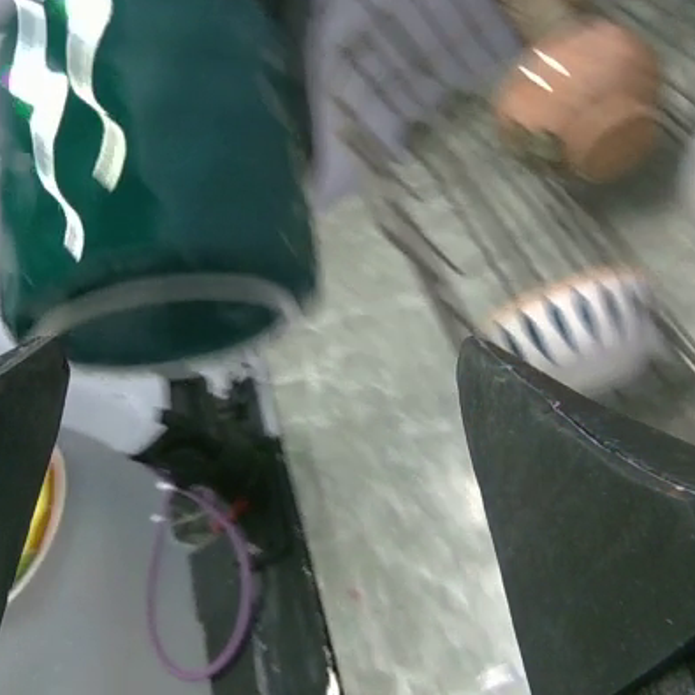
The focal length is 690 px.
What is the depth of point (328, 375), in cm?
68.4
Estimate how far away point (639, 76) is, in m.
0.49
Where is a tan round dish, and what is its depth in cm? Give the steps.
Location: (576, 101)
Endpoints: (559, 167), (608, 22)
Size in pixels = √((608 - 559)² + (167 - 22)²) = 153 px
Actual size ≈ 10.9 cm
Depth = focal length · actual size / size in pixels = 690 · 10.9 / 153 = 49.2 cm
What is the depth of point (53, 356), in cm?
14.4
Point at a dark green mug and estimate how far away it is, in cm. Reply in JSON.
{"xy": [157, 247], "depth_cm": 15.0}
